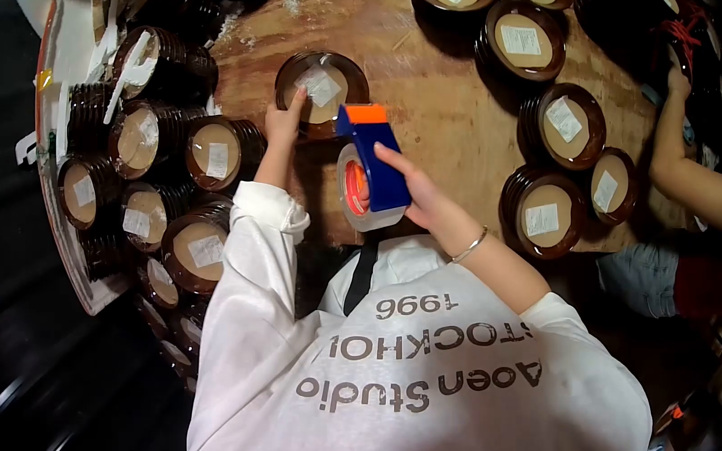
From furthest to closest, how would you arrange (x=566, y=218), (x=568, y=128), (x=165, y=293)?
(x=165, y=293), (x=566, y=218), (x=568, y=128)

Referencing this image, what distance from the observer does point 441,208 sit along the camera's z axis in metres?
0.317

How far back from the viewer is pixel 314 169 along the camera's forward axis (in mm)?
565

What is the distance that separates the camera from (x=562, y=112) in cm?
35.4

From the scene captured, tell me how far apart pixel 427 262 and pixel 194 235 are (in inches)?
15.33

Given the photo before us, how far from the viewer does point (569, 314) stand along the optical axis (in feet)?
0.809

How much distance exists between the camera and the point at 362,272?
450 millimetres

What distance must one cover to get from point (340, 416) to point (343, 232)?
45.3cm

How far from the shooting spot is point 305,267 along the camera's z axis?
0.595m

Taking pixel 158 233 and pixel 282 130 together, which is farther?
pixel 158 233

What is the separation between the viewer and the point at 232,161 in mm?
487

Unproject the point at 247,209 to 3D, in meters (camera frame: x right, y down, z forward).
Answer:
(-0.127, -0.018, 0.293)

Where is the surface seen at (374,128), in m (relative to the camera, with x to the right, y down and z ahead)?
(0.017, -0.122, 0.333)

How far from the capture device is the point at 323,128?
0.440 m

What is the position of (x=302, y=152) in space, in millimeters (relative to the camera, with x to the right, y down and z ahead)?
(-120, -151, 553)

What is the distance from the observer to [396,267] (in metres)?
0.424

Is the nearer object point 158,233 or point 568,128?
point 568,128

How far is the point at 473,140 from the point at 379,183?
0.277m

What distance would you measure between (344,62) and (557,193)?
424 millimetres

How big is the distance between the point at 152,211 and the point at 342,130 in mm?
422

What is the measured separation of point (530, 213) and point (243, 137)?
0.535 meters

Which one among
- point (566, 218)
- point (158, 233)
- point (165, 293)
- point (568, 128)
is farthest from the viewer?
point (165, 293)

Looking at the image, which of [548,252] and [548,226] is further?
[548,226]
